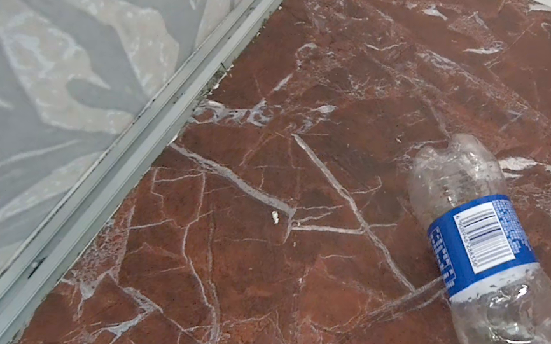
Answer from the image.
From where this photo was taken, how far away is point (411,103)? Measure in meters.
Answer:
0.332 meters.
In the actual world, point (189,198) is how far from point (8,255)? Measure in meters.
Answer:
0.146 meters.
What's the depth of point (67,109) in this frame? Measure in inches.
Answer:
14.5 inches.
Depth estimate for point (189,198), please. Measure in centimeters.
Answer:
32.9 centimeters.
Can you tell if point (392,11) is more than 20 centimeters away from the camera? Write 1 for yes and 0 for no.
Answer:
1
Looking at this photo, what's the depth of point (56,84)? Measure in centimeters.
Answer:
35.4 centimeters.
